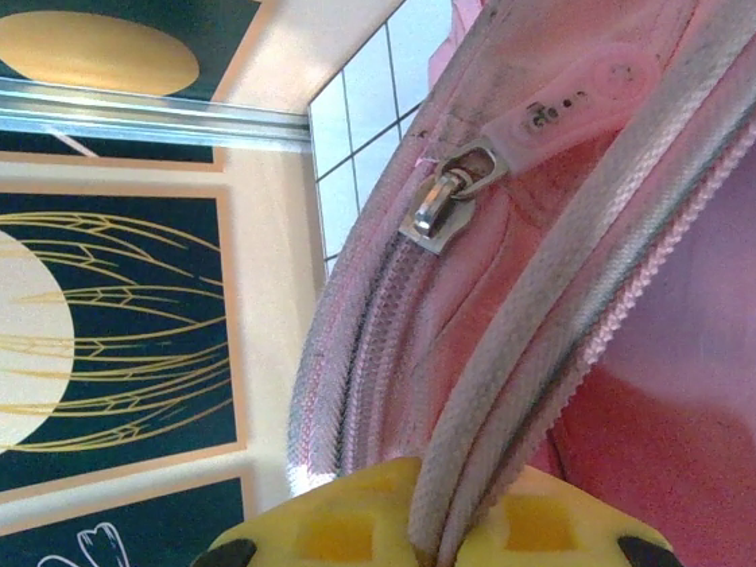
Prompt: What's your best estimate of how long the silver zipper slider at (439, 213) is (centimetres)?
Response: 2.1

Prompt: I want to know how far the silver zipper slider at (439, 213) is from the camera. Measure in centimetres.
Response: 8.7

